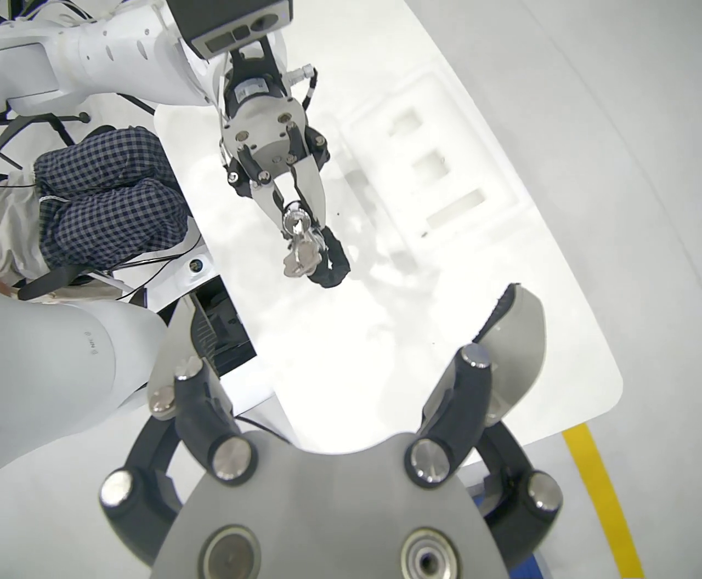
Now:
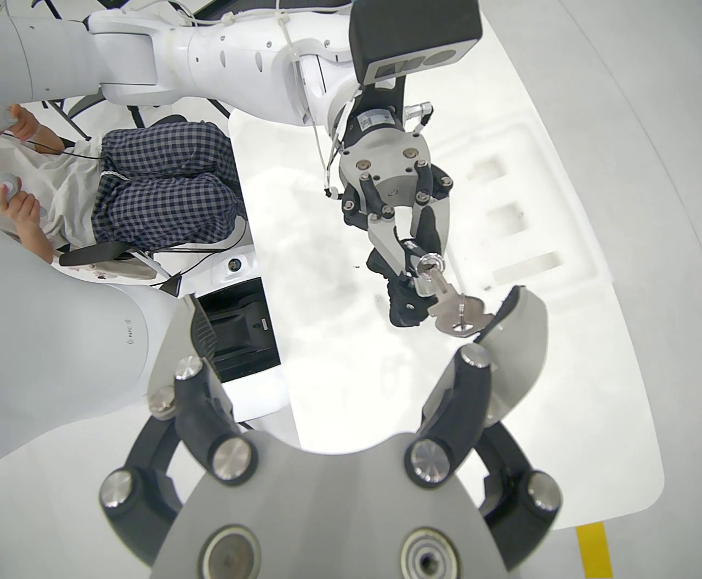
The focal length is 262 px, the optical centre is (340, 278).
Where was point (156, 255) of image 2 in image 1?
[115, 273]
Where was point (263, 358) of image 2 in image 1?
[244, 352]
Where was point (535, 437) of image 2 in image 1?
hidden
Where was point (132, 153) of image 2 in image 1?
[66, 173]
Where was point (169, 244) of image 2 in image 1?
[125, 258]
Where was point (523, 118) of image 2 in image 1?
[431, 67]
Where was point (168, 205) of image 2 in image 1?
[113, 218]
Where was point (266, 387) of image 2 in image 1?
[253, 376]
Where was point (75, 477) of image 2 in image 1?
[94, 508]
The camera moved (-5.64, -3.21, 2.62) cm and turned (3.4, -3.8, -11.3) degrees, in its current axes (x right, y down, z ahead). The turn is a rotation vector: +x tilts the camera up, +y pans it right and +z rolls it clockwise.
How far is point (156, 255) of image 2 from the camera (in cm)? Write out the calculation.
In image 1: (115, 273)
Lens distortion: small
With the camera's turn undone = (115, 273) rotated by (-3.4, 3.8, 11.3) degrees = (148, 248)
Shift in x = 148 − 156 = -8 px, too small to triangulate
Depth ≈ 105.7 cm
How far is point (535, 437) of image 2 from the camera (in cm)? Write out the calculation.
In image 1: hidden, so can't triangulate
Depth ≈ 40.1 cm
